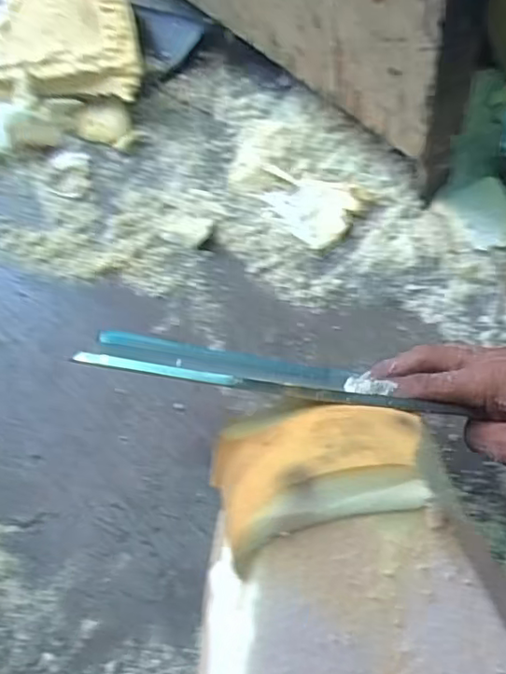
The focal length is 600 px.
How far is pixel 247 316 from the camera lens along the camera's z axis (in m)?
0.545

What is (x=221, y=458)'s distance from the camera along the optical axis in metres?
0.359

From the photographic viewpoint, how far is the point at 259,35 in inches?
24.28

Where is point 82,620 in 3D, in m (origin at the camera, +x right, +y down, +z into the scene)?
(-0.125, 0.209, 0.433)

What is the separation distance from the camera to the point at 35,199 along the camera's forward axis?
2.063 feet

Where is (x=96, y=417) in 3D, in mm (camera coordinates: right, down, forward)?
(-129, 69, 513)

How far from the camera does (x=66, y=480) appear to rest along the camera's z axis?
0.490 meters

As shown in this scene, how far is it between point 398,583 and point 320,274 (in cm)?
33.4

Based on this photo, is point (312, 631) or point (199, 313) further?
point (199, 313)

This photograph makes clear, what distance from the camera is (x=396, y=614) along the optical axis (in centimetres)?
27.1

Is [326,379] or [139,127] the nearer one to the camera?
[326,379]

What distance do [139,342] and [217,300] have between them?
0.511 ft

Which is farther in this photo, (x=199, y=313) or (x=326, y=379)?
(x=199, y=313)

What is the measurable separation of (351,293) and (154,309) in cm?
17.8

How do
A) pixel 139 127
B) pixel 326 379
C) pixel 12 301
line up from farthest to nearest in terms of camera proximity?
pixel 139 127 > pixel 12 301 > pixel 326 379

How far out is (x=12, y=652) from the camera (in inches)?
16.84

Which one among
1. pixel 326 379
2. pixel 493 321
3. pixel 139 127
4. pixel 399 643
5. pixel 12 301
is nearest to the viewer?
pixel 399 643

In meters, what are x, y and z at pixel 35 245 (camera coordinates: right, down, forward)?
(-0.202, -0.082, 0.603)

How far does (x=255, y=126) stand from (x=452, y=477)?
40.9cm

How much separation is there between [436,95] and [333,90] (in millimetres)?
123

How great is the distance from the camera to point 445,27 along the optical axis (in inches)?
17.03

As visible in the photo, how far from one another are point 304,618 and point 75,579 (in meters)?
0.242

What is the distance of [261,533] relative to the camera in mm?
274
